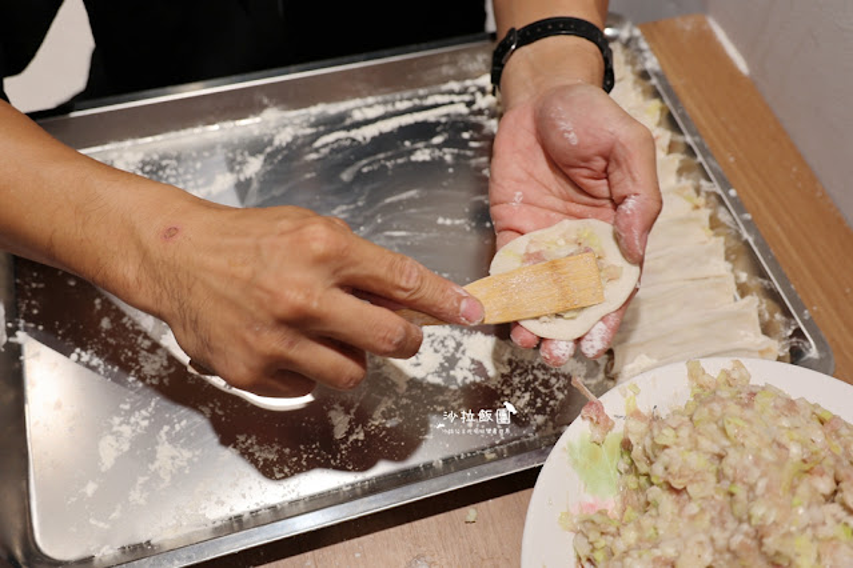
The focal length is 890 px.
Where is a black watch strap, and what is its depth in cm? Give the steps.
Position in the image: (546, 32)
Endpoints: (495, 47), (606, 40)
Size in the image = √((606 - 495)² + (47 - 40)²) = 111 px
True size ≈ 7.5 cm
Depth = focal length × true size / size in the image = 890 × 7.5 / 111 = 60.1 cm
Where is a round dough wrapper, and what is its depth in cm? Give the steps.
Position in the image: (566, 247)
Endpoints: (509, 243), (628, 296)
Size in the image = √((628 - 509)² + (296 - 243)²) = 130 px
True size ≈ 7.8 cm
Depth = focal length × true size / size in the image = 890 × 7.8 / 130 = 53.4 cm
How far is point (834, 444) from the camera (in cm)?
43.6
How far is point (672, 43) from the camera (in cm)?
69.5
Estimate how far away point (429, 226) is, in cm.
61.8
